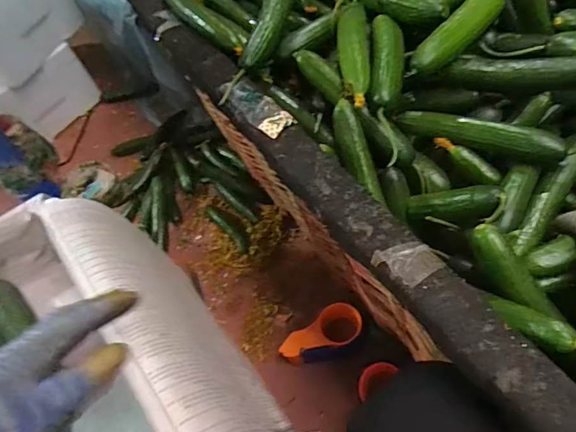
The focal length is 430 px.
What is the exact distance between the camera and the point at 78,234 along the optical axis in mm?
536

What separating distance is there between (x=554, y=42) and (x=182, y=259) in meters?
0.833

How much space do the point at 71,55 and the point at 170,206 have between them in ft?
1.608

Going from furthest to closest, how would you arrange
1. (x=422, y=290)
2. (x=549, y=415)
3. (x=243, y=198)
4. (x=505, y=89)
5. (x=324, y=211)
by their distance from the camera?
(x=243, y=198) → (x=505, y=89) → (x=324, y=211) → (x=422, y=290) → (x=549, y=415)

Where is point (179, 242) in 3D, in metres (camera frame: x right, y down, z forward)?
(-0.241, 0.061, 1.030)

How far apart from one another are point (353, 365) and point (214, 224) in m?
0.454

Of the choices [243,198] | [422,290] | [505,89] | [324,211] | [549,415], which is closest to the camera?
[549,415]

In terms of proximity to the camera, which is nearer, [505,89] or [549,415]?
[549,415]

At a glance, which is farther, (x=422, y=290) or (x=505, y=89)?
(x=505, y=89)

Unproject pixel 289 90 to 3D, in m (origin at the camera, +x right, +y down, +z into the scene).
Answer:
(0.005, -0.184, 0.633)

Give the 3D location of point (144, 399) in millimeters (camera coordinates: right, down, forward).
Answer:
(-125, 164, 409)

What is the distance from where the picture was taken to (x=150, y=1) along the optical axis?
0.670m

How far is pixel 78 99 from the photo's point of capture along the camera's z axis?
4.068ft

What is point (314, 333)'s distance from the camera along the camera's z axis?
0.792 meters

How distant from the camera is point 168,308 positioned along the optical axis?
20.66 inches

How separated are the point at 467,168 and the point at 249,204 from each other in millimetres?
666

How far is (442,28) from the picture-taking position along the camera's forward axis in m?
0.435

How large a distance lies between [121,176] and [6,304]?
0.619 m

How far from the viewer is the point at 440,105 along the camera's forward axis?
1.646ft

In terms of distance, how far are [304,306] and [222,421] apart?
481 mm

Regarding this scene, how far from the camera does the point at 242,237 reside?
0.991m

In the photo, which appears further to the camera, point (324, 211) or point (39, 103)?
point (39, 103)

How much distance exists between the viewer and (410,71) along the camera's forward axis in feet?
1.440
